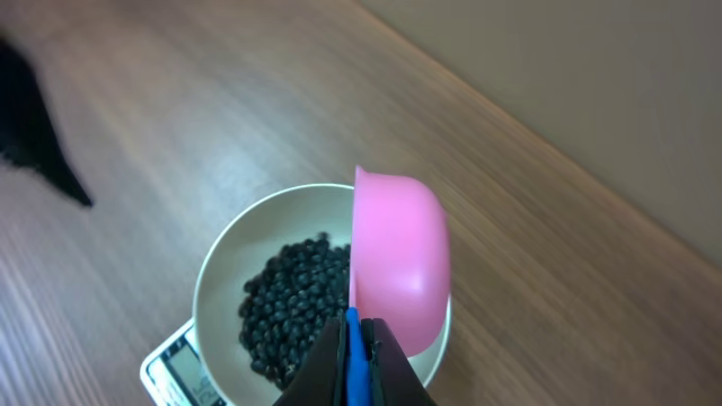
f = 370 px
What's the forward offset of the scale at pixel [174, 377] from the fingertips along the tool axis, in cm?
approx. 13.3cm
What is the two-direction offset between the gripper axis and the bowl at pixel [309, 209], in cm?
left: 4.0cm; down: 5.7cm
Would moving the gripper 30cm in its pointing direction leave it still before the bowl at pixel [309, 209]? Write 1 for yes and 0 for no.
0
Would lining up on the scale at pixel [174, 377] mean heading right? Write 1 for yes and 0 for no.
0
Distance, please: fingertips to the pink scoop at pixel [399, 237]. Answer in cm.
approx. 3.9cm
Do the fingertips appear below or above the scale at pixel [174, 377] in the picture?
above
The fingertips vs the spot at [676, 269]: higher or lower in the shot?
lower
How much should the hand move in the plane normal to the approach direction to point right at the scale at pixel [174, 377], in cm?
left: 14.7cm; down: 17.7cm
